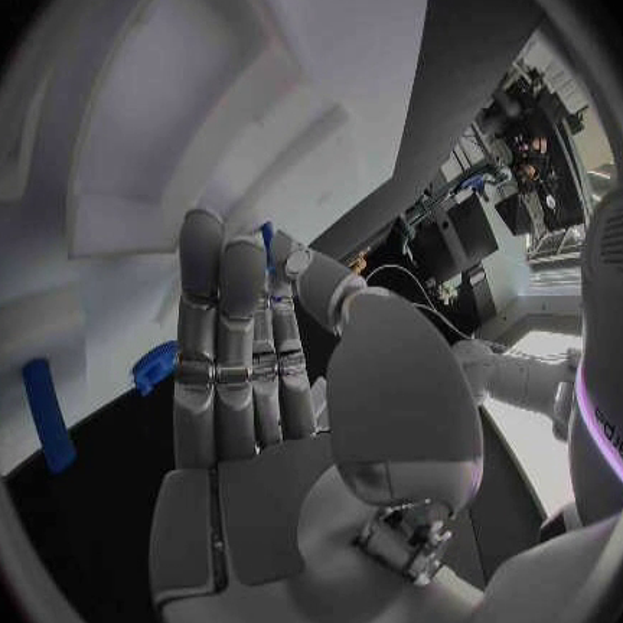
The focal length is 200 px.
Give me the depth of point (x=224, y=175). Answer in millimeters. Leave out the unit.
73
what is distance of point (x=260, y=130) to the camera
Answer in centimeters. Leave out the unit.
6.5
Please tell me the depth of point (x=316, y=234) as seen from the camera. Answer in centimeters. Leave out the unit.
23.6
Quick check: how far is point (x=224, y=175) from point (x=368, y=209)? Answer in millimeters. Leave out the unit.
276
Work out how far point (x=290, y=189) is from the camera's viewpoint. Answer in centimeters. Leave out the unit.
11.6
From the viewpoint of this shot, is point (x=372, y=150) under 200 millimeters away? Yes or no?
Yes
